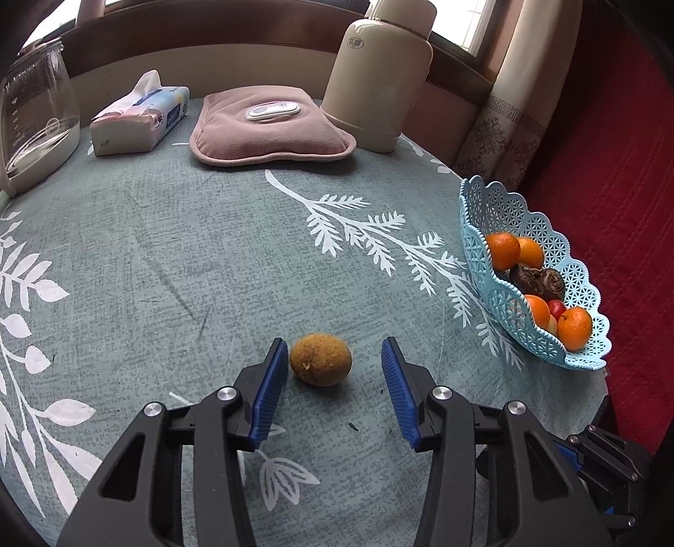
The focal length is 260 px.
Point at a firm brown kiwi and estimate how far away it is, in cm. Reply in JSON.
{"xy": [320, 359], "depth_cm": 10.8}
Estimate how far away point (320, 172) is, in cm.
23.7
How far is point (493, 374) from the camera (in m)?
0.15
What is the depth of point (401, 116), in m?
0.30
